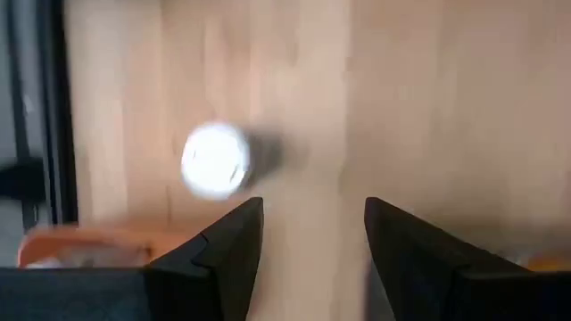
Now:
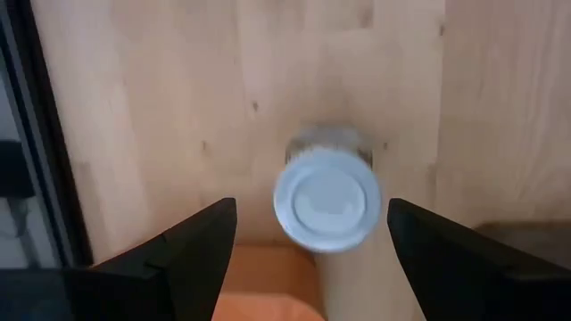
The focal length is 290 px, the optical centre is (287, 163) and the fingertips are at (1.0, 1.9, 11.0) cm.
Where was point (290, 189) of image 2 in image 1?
[192, 147]
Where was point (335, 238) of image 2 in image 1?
[215, 187]
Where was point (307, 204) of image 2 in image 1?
[197, 160]
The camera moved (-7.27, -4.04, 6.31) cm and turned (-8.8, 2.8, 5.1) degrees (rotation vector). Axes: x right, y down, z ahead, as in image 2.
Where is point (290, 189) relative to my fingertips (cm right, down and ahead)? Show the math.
In image 1: (192, 147)
Lens distortion: small
With the camera's turn undone = (192, 147) rotated by (8.8, -2.8, -5.1) degrees = (171, 111)
Disparity in x = 171 - 290 = -119 px
Pixels from centre = 171 - 287 = -116 px
Depth = (focal length × move right - pixels from centre × move ahead) / disparity = (290 × (-7.27) - (-116) × 6.31) / (-119) = (-2108.3 - (-731.96)) / (-119) = -1376.34 / (-119) = 11.6 cm
Right of the camera = (x - centre x) × depth / focal length = (290 - 287) × 11.6 / 290 = 0.1 cm
Down from the camera = (y - centre y) × depth / focal length = (189 - 163) × 11.6 / 290 = 1.0 cm
From the fingertips = (right, down, depth) - fingertips = (0.1, 1.0, 11.6) - (1.0, 1.9, 11.0) = (-0.9, -0.9, 0.6) cm
Between the fingers? maybe
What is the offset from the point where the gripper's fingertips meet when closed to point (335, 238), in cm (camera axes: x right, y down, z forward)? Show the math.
In image 1: (215, 187)
Lens distortion: small
With the camera's turn undone = (215, 187) rotated by (8.8, -2.8, -5.1) degrees = (200, 149)
Disparity in x = 200 - 335 = -135 px
Pixels from centre = 200 - 287 = -87 px
Depth = (focal length × move right - pixels from centre × move ahead) / disparity = (290 × (-7.27) - (-87) × 6.31) / (-135) = (-2108.3 - (-548.97)) / (-135) = -1559.33 / (-135) = 11.6 cm
Right of the camera = (x - centre x) × depth / focal length = (335 - 287) × 11.6 / 290 = 1.9 cm
Down from the camera = (y - centre y) × depth / focal length = (238 - 163) × 11.6 / 290 = 3.0 cm
From the fingertips = (right, down, depth) - fingertips = (1.9, 3.0, 11.6) - (1.0, 1.9, 11.0) = (0.9, 1.1, 0.6) cm
Between the fingers? maybe
